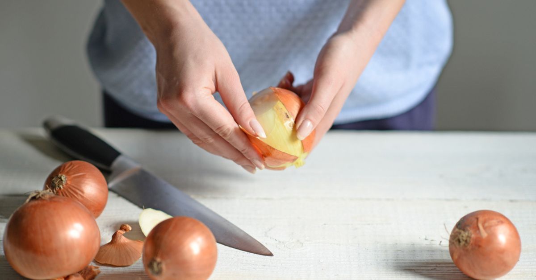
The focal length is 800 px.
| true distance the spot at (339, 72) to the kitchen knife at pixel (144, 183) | 9 inches |
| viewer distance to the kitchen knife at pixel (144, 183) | 32 inches |
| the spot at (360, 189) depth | 33 inches |
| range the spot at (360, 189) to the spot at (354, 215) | 2 inches |
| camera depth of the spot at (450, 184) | 33 inches |
